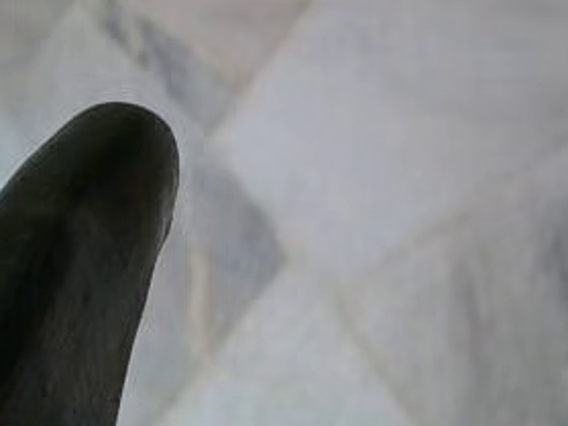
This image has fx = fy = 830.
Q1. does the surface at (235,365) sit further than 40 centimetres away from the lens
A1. Yes.

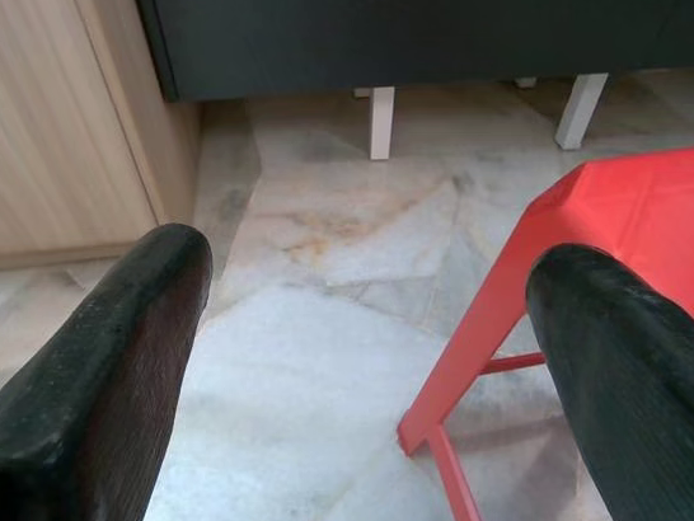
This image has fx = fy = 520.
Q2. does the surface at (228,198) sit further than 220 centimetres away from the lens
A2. No.

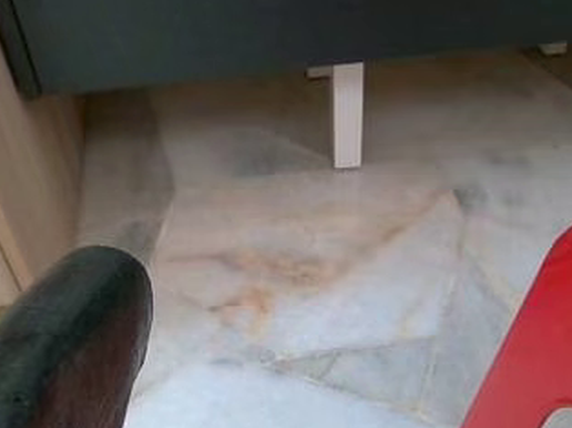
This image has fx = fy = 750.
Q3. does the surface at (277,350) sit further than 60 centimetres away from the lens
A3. Yes.

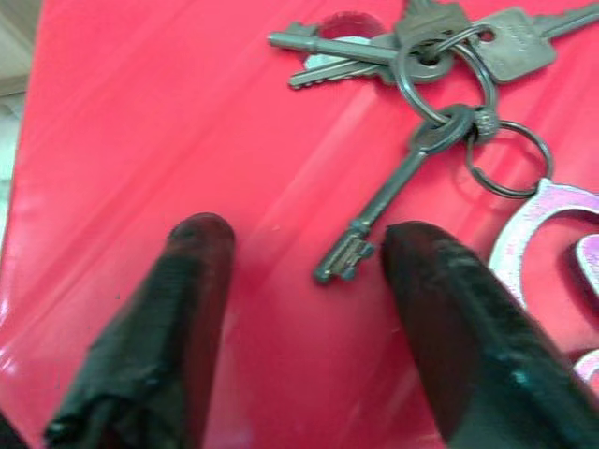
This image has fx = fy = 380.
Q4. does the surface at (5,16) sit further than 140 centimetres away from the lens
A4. No.

